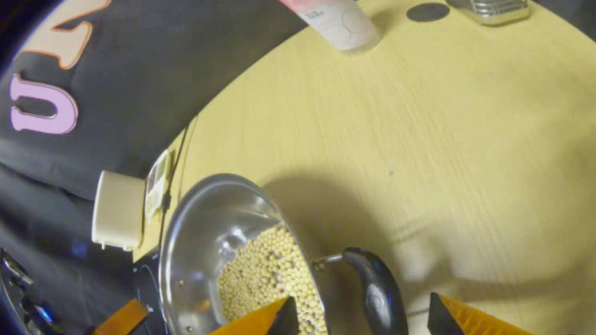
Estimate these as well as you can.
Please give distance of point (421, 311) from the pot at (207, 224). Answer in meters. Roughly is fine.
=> Around 0.24 m.
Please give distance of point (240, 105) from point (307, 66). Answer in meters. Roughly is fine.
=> Around 0.15 m.
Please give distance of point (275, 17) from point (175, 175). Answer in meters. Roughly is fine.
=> Around 0.41 m.
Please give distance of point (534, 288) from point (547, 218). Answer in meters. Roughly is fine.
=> Around 0.06 m.
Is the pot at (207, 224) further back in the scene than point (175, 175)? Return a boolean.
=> False
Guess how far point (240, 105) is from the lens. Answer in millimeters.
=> Around 436 mm.
